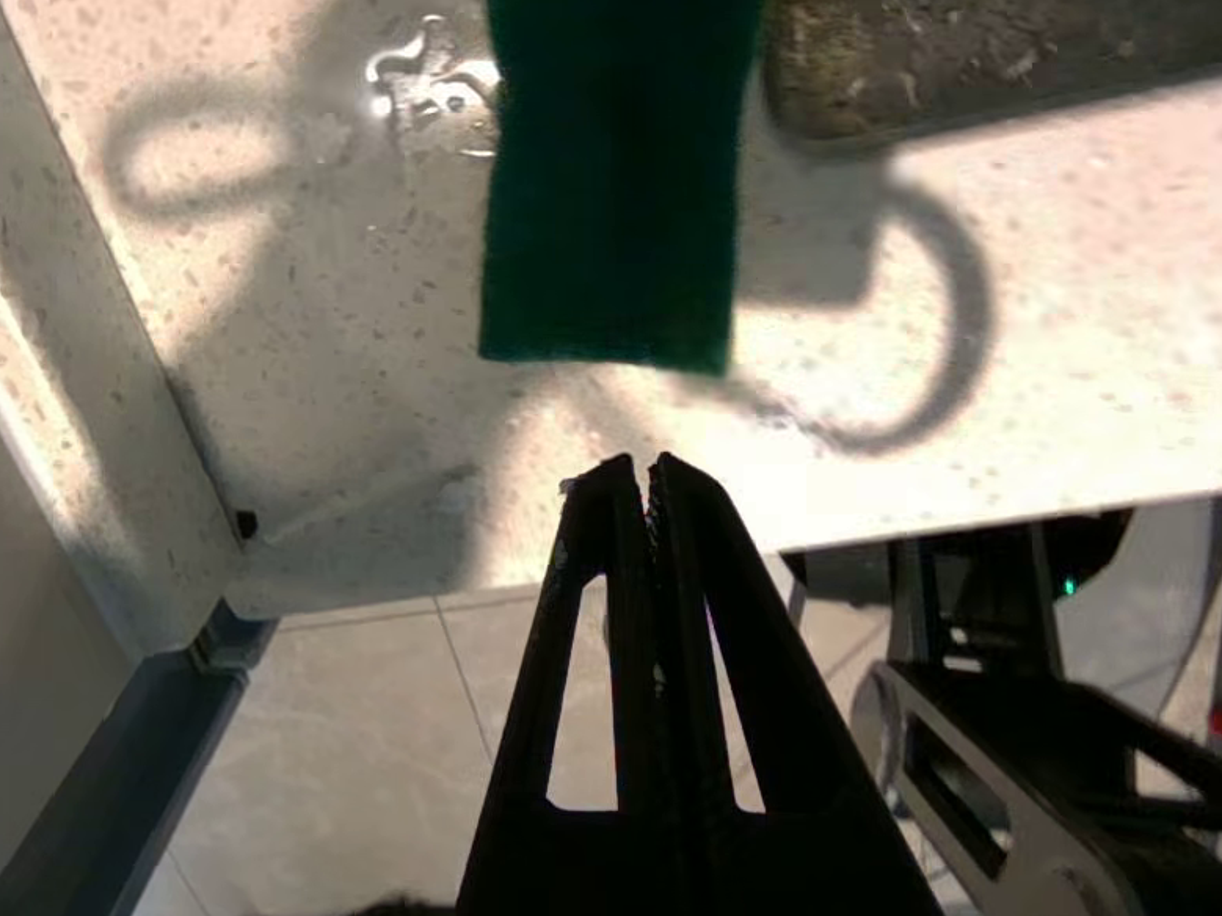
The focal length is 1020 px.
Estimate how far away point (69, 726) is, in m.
0.228
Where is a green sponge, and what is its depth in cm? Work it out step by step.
Pixel: (621, 35)
Edge pixels: (494, 161), (736, 167)
Size in pixels = sqrt((736 - 494)^2 + (167 - 161)^2) = 242 px
Real size ≈ 5.1 cm
Depth = focal length * real size / size in pixels = 1020 * 5.1 / 242 = 21.5 cm
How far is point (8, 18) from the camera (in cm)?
21.6
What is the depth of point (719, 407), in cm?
24.8
